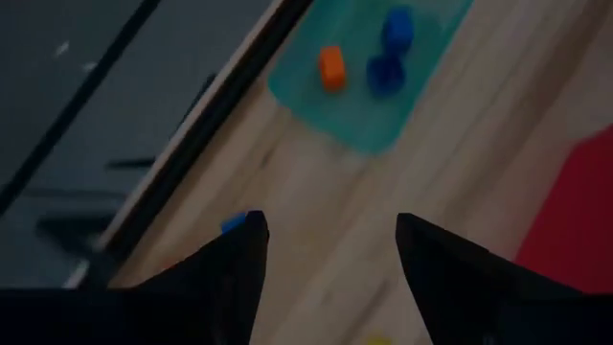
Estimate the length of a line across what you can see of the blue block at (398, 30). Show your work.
True size ≈ 3.2 cm
Edges: (382, 30), (413, 30)
Size in the image = 413 - 382 = 31 px
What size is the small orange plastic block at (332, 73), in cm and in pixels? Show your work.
True size ≈ 4.4 cm
Edges: (328, 47), (336, 91)
Size in the image = √((336 - 328)² + (91 - 47)²) = 45 px
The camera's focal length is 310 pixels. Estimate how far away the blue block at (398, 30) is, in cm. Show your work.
Distance = focal length · true size / size in the image = 310 · 3.2 / 31 = 32.0 cm
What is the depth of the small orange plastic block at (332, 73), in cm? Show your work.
Distance = focal length · true size / size in the image = 310 · 4.4 / 45 = 30.3 cm
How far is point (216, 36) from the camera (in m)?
1.240
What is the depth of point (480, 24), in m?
0.327
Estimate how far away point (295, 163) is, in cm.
33.6
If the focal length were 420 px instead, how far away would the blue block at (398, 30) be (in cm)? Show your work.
Distance = focal length · true size / size in the image = 420 · 3.2 / 31 = 43.4 cm
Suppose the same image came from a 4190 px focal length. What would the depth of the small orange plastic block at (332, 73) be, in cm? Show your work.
Distance = focal length · true size / size in the image = 4190 · 4.4 / 45 = 409.7 cm
